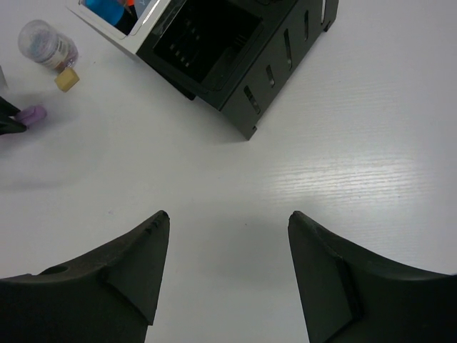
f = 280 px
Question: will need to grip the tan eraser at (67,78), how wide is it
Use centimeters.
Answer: 2.6 cm.

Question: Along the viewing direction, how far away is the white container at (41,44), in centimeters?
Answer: 40.3 cm.

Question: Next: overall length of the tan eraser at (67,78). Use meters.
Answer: 0.036 m.

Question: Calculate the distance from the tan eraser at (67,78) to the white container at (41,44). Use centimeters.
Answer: 5.4 cm.

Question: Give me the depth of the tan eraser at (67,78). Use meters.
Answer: 0.434 m.

